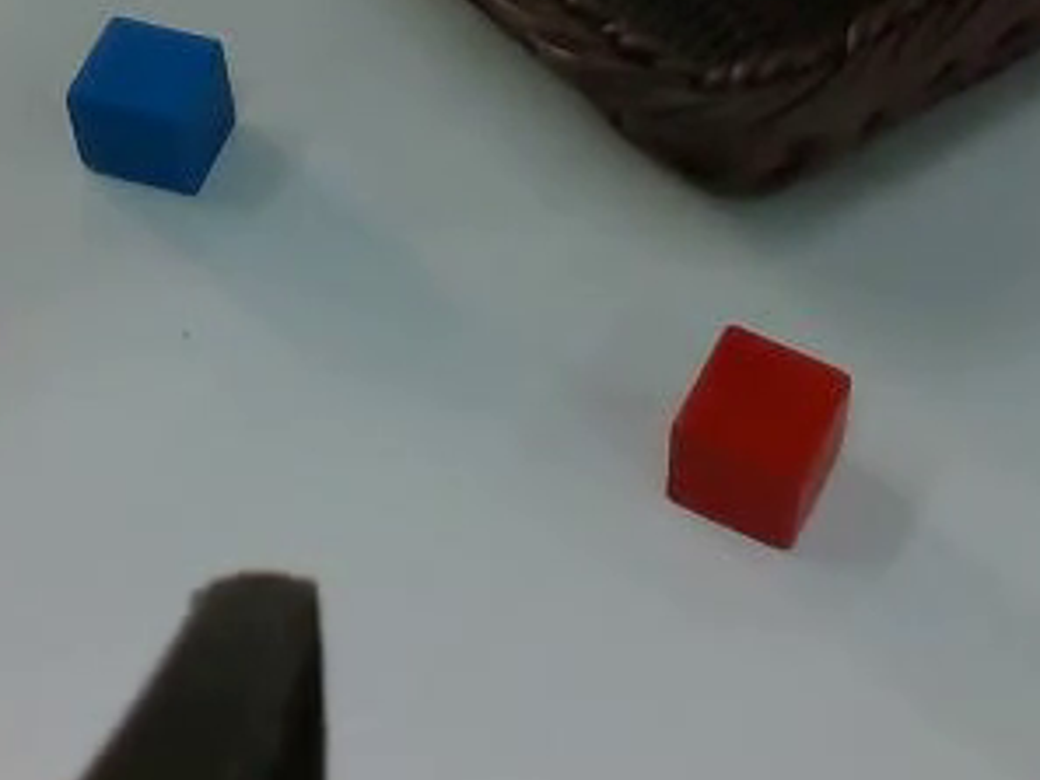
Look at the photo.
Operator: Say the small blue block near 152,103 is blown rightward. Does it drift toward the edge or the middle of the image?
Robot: the middle
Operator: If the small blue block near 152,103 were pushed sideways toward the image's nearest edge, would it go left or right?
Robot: left
